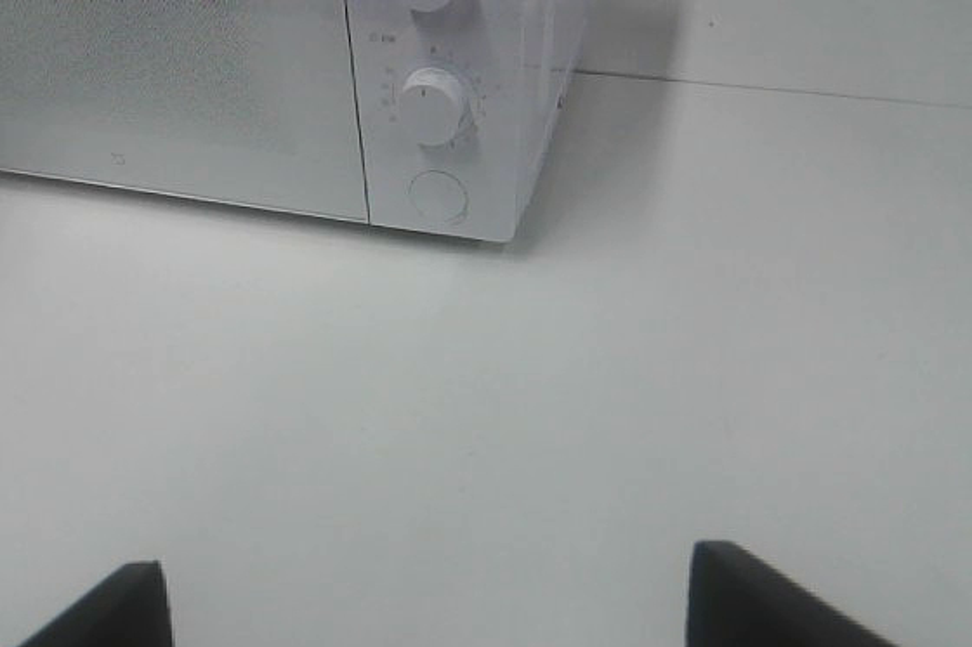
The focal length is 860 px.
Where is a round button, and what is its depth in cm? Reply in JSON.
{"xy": [438, 195], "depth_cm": 51.8}
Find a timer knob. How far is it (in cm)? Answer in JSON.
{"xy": [434, 99], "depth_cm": 45.3}
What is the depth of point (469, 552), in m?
0.408
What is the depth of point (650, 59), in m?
0.705
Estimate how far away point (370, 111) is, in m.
0.489
